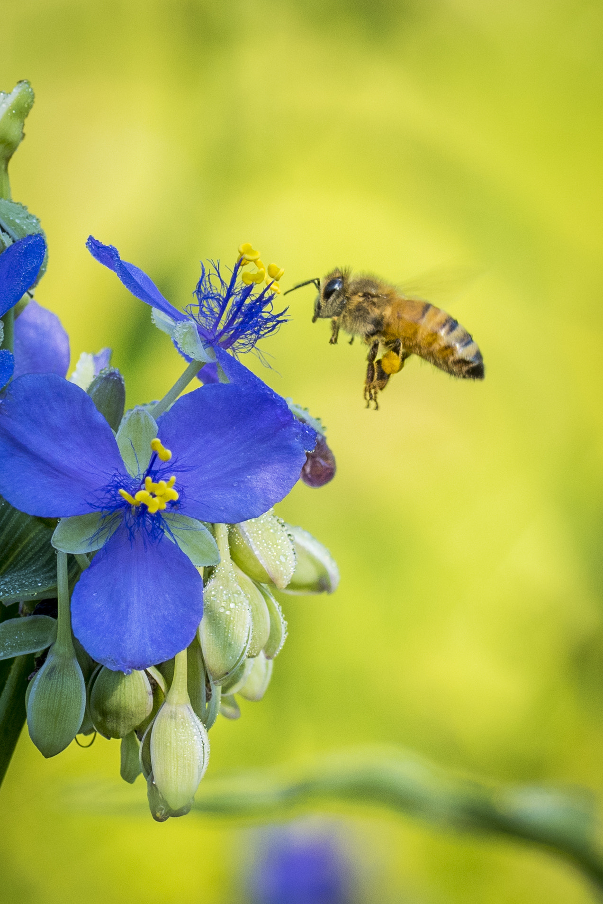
Question: Which of these is closer to the viewer: the green flower bud located at (58, 682) or the blue spiderwort flower located at (211, 305)? Answer in a sentence.
Answer: Out of the green flower bud located at (58, 682) and the blue spiderwort flower located at (211, 305), closest to the camera is the green flower bud.

Question: Compute the depth of the unopened bud cluster located at (184, 680) in camera coordinates. Measure in inches. Answer in a sentence.
Answer: Seen from the camera, the unopened bud cluster located at (184, 680) lies at a depth of 3.1 in.

Question: how long is the thing, the teardrop-shaped bud located at (178, 744)
Measure in inches. Answer in a sentence.
Answer: Judging from the image, the teardrop-shaped bud located at (178, 744) is about 0.4 in long.

